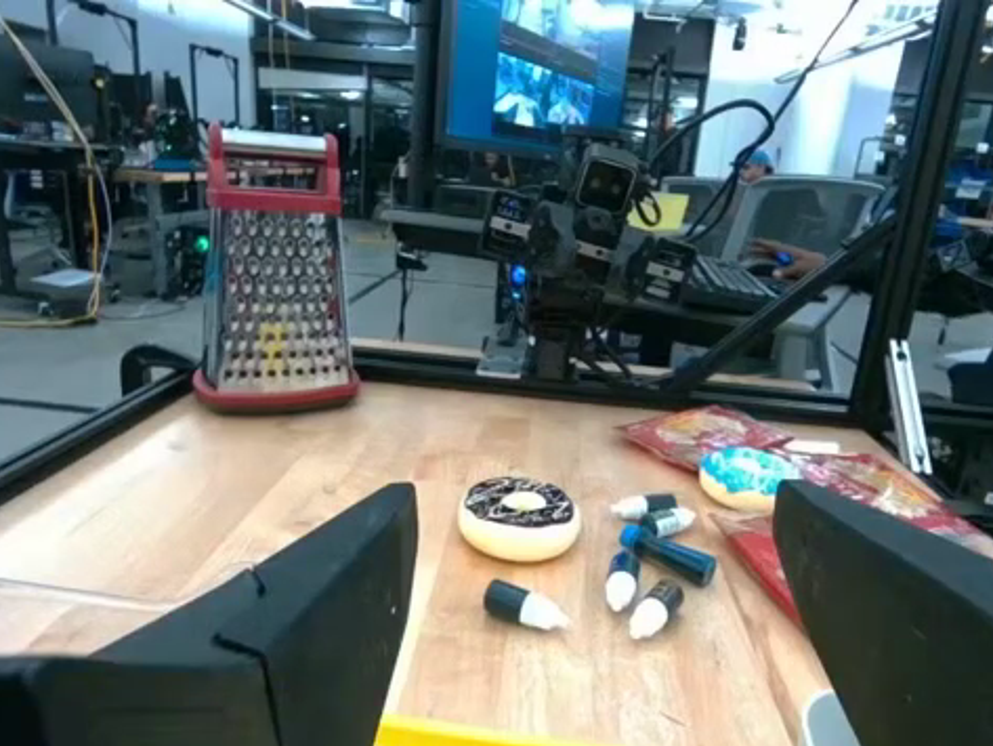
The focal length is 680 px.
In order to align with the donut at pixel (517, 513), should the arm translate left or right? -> I'm going with left.
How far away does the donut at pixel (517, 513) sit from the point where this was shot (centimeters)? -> Around 45.0cm.
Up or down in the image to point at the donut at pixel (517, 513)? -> Needs to go down.
